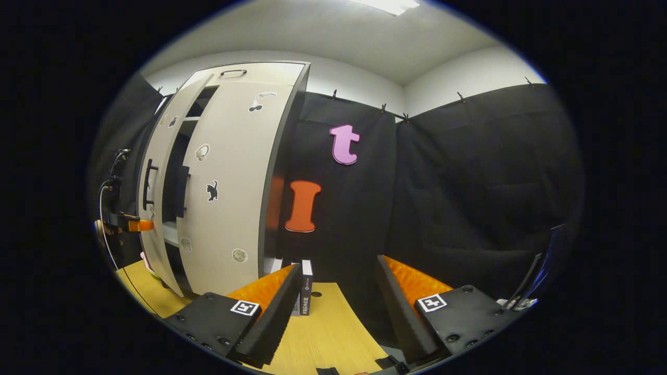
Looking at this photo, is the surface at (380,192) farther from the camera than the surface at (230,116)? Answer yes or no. yes
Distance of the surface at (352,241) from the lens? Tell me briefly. Roughly 1007 millimetres.
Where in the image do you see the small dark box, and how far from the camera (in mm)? (306,289), 550 millimetres
